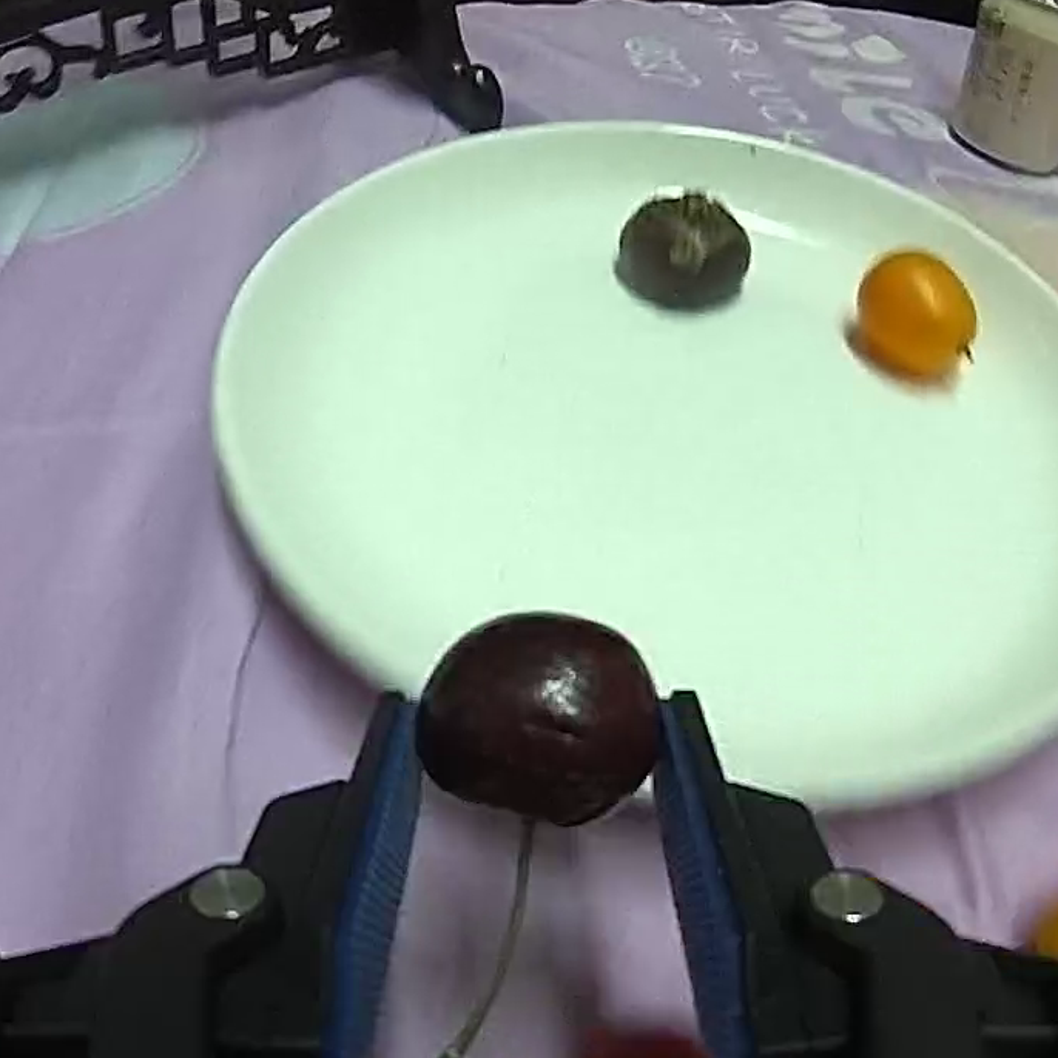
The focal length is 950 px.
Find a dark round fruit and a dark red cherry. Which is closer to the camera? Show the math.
Dark round fruit: pixel (682, 249), depth ≈ 28.6 cm
Dark red cherry: pixel (540, 717), depth ≈ 11.0 cm
Comparison: 11.0 < 28.6
Closer: dark red cherry
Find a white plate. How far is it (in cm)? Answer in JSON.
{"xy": [503, 500], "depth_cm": 23.9}
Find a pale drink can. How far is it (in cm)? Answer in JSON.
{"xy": [1024, 74], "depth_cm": 38.0}
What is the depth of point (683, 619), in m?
0.22
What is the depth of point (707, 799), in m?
0.09
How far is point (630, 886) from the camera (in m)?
0.17
